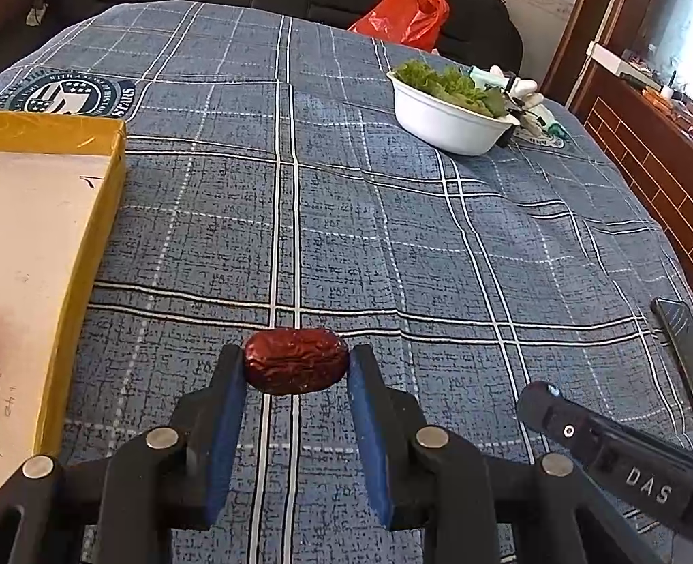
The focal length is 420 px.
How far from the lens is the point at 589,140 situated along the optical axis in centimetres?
57.8

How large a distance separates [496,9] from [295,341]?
5.510ft

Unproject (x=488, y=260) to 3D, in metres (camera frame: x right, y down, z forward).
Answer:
(0.113, -0.016, 0.320)

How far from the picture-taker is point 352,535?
0.539 ft

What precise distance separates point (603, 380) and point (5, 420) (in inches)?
14.64

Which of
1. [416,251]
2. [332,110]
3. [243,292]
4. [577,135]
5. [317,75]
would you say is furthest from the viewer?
[577,135]

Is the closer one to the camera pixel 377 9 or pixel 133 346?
pixel 133 346

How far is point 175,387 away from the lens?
0.186m

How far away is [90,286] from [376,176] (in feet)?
0.810

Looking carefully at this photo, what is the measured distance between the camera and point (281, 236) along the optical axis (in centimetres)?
27.6

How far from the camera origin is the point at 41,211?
0.223 meters

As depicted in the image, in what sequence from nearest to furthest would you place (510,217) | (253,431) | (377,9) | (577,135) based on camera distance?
(253,431), (510,217), (577,135), (377,9)

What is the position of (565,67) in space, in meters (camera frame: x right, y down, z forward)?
(0.927, -0.841, 1.382)

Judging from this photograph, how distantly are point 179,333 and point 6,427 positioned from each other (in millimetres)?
106

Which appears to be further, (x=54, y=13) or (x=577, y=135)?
(x=54, y=13)

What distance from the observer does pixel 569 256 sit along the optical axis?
13.33 inches

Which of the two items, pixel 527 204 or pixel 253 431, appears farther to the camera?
pixel 527 204

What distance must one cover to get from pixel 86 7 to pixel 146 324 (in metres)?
1.527

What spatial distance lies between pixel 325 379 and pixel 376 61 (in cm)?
56.5

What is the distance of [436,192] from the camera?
0.363 m

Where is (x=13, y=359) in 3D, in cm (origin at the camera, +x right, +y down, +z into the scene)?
(-16.5, 4.4, 16.0)

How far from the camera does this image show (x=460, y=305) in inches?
11.02

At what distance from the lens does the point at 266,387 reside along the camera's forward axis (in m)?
0.114
